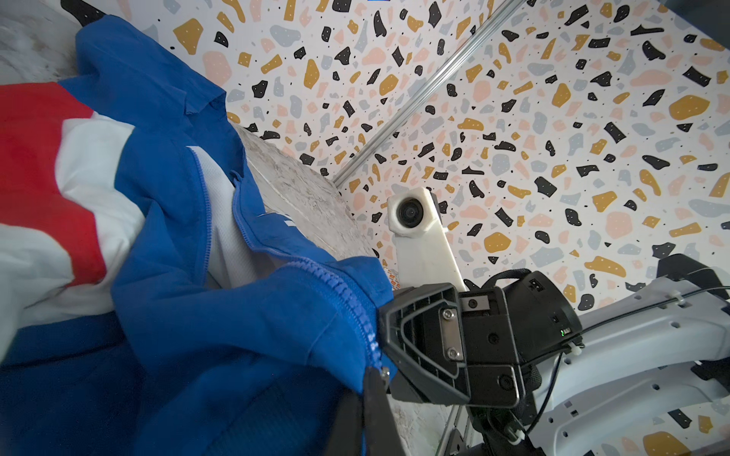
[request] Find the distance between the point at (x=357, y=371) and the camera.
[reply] 83 millimetres.
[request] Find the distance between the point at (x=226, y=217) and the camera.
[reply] 286 millimetres.
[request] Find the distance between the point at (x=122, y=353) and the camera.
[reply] 157 millimetres.
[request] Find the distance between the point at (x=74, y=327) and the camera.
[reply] 150 millimetres.
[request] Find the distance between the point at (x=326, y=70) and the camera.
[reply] 630 millimetres.
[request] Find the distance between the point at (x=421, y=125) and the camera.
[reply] 851 millimetres.
